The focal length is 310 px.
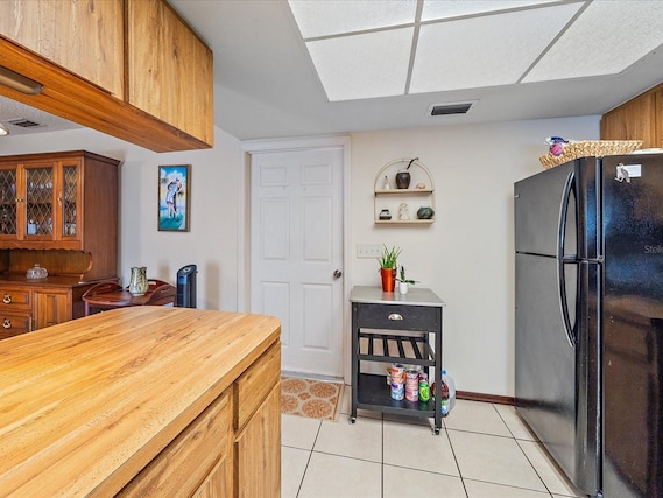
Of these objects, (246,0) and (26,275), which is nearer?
(246,0)

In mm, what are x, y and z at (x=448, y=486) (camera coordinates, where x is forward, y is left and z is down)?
(1602, -579, 1193)

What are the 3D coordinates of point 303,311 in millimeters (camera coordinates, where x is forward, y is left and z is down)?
(2809, 261, 567)

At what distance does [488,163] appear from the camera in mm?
2434

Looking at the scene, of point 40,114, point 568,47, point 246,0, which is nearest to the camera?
point 246,0

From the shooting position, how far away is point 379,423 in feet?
6.92

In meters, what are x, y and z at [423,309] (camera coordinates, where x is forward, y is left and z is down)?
(2.02, -0.58, 0.39)

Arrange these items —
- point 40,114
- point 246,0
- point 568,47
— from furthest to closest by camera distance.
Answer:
1. point 40,114
2. point 568,47
3. point 246,0

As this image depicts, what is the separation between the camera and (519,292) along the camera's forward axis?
218 cm

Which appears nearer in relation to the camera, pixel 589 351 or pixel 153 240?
pixel 589 351

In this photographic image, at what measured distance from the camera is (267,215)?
2.85 metres

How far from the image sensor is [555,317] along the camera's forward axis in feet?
5.59

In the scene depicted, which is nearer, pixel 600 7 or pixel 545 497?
pixel 600 7

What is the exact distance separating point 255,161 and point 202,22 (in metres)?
1.60

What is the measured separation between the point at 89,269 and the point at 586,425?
342cm

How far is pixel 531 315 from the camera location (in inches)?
78.2

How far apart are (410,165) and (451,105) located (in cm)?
53

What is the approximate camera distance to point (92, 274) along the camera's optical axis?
254cm

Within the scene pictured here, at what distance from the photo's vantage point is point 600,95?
1.98 meters

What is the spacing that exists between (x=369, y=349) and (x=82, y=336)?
1681 millimetres

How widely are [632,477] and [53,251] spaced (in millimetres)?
4236

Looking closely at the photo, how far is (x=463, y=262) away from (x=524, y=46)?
1.45 m

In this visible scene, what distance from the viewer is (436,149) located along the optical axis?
250 centimetres
